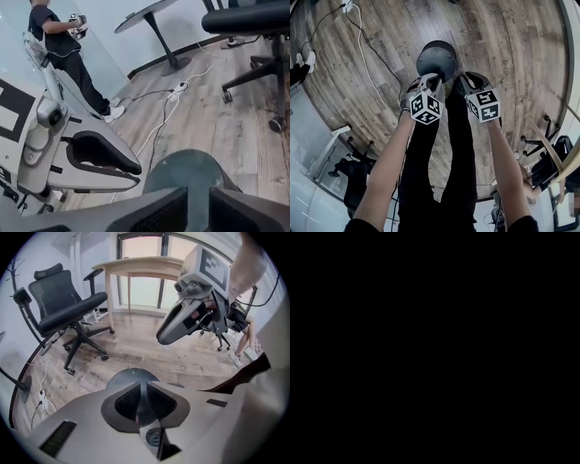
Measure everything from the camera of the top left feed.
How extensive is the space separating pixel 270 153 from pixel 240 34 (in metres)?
0.45

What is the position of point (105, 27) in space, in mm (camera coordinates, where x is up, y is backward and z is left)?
(1484, -2281, 771)

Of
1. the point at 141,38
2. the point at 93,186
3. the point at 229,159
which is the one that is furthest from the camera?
the point at 141,38

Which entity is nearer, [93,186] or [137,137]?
[93,186]

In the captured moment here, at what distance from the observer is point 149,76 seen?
2043 mm

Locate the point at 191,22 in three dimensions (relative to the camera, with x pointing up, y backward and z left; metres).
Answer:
(1.336, -1.654, -0.550)

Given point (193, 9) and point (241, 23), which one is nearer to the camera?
point (241, 23)

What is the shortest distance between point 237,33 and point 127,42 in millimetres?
2337

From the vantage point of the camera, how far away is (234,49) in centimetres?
116.3

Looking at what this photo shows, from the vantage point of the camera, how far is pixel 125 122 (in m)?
1.33

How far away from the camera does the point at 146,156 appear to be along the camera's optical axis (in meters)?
0.80

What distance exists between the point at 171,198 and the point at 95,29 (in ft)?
9.64

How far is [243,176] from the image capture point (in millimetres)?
375

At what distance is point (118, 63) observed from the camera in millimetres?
2729

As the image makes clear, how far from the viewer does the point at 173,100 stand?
1085mm

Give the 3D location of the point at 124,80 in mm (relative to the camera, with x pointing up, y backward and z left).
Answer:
(658, -2636, 398)

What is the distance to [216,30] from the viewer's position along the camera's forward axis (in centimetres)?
36.7

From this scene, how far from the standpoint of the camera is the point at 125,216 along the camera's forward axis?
6.2 centimetres

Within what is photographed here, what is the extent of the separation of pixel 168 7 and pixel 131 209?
7.381 feet

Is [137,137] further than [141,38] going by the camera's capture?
No

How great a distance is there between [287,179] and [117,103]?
1.88 meters

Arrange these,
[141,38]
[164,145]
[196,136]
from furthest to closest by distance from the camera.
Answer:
[141,38] > [164,145] > [196,136]

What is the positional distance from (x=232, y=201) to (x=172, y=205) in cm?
3.9
